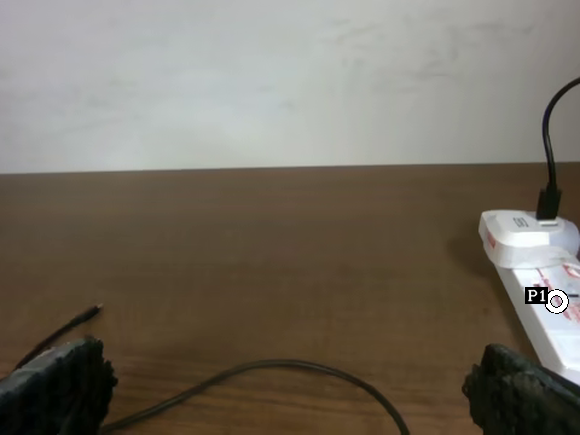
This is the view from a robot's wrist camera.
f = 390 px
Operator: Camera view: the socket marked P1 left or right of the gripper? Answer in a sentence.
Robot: The socket marked P1 lies to the gripper's right.
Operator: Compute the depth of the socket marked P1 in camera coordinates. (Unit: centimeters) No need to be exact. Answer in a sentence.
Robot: The depth of the socket marked P1 is 30 cm.
